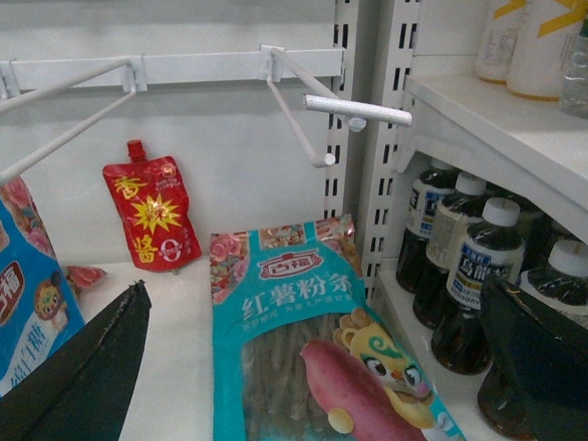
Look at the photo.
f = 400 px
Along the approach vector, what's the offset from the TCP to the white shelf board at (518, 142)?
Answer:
Approximately 19.4 cm
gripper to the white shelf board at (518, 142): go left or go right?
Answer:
Right
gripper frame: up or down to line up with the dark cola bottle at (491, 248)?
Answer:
Down
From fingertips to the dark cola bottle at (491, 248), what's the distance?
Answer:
Approximately 34.4 cm
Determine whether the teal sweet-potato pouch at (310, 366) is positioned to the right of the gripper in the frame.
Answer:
Yes
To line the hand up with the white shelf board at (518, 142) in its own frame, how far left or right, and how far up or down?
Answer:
16.6 cm to the right; 3.3 cm down
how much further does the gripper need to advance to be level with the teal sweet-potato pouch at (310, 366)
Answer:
Approximately 15.7 cm
